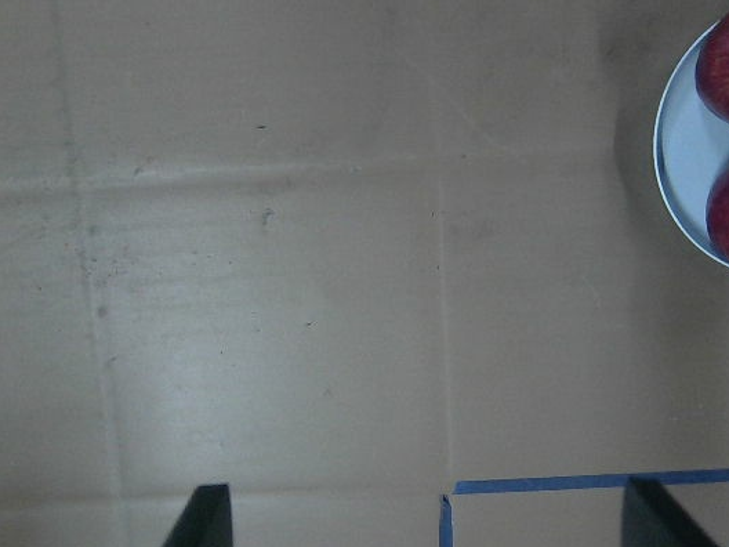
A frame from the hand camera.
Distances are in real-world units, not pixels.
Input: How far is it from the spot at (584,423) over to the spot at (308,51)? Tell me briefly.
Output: It comes to 32.8 centimeters.
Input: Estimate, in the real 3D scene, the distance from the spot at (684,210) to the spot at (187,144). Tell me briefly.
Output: It comes to 34.4 centimeters.
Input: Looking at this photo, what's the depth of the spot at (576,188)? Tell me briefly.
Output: It's about 44.1 centimeters away.
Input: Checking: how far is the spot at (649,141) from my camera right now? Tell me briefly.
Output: That's 43.4 centimeters.
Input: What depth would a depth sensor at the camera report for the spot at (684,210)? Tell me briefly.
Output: Somewhere near 43.2 centimeters.
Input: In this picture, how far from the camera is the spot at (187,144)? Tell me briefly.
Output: Roughly 44.6 centimeters from the viewpoint.
